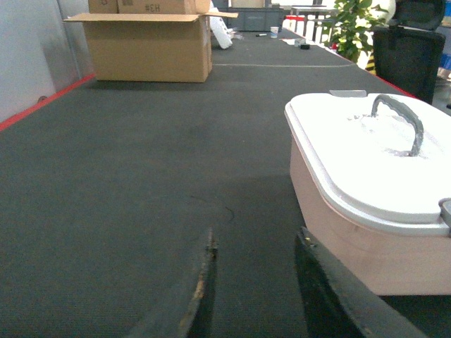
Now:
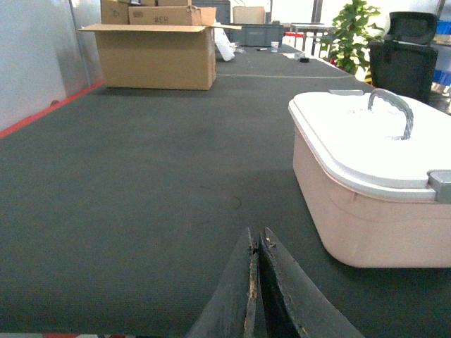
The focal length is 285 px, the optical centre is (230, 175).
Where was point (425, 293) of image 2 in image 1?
[431, 324]
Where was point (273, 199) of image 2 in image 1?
[268, 211]
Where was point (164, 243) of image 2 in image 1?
[149, 265]
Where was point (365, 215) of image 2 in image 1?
[366, 247]
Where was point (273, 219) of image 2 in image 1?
[267, 234]
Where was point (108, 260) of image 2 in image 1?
[88, 287]
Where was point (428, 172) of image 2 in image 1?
[441, 202]
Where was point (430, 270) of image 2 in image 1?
[435, 296]
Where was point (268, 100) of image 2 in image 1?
[266, 93]
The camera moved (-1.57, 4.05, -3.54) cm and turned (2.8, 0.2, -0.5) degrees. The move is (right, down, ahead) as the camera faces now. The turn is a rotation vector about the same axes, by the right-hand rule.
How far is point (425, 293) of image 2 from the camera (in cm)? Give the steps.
In image 1: (431, 324)
Lens distortion: small
Without the rotation = (431, 324) rotated by (-2.8, -0.2, 0.5) degrees = (434, 344)
Disparity in y = 344 - 293 = 51 px
Pixels from centre = 344 - 175 = 169 px
Depth = (focal length * move down - pixels from centre * move ahead) / disparity = (285 * 4.05 - 169 * (-3.54)) / 51 = (1154.25 - (-598.26)) / 51 = 1752.51 / 51 = 34.4 cm
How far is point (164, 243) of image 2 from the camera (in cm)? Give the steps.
In image 1: (149, 265)
Lens distortion: small
Without the rotation = (149, 265) rotated by (-2.8, -0.2, 0.5) degrees = (146, 280)
Disparity in y = 280 - 243 = 37 px
Pixels from centre = 280 - 175 = 105 px
Depth = (focal length * move down - pixels from centre * move ahead) / disparity = (285 * 4.05 - 105 * (-3.54)) / 37 = (1154.25 - (-371.7)) / 37 = 1525.95 / 37 = 41.2 cm
